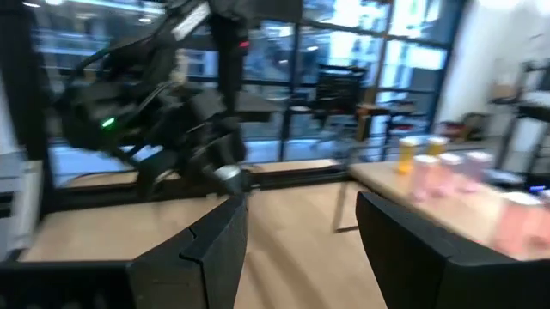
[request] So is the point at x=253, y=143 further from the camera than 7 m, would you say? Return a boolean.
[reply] false
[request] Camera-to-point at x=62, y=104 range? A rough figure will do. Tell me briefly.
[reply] Estimated at 0.3 m.
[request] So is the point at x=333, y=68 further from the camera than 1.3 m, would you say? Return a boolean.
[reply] true
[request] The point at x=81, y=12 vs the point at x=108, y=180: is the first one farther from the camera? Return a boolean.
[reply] true
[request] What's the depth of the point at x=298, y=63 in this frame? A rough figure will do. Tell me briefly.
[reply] Looks like 4.0 m.
